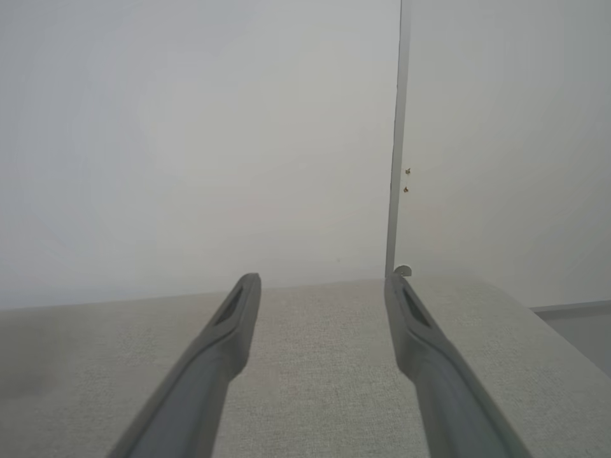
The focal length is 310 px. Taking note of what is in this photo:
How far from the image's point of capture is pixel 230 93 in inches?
19.94

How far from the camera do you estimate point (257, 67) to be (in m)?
0.496

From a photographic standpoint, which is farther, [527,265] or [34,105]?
[527,265]

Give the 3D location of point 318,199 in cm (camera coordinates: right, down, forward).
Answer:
(2.5, -5.5, 58.5)

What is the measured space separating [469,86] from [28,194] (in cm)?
81.7

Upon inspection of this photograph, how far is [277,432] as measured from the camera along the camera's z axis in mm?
252

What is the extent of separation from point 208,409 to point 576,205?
3.051ft

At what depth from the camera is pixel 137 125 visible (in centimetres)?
51.1

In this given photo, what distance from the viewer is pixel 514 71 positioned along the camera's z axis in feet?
1.936

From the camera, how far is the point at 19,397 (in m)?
0.292

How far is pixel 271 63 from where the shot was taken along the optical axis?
495 millimetres

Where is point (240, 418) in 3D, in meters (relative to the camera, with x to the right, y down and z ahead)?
(-0.054, 0.159, 0.265)

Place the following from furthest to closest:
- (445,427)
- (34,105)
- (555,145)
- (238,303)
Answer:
(555,145) > (34,105) > (238,303) > (445,427)

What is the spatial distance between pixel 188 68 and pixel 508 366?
22.56 inches

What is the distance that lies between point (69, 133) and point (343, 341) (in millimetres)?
524

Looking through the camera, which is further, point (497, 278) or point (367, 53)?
point (497, 278)

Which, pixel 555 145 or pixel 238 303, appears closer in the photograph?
pixel 238 303

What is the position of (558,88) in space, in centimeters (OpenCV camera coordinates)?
(52.0, -28.9, 61.0)

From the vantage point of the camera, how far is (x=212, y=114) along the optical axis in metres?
0.515

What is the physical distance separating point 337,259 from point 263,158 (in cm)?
24.4

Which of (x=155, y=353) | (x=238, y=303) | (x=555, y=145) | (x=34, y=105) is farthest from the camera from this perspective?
(x=555, y=145)

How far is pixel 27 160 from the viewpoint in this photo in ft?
1.690

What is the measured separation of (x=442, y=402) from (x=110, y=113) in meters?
0.592
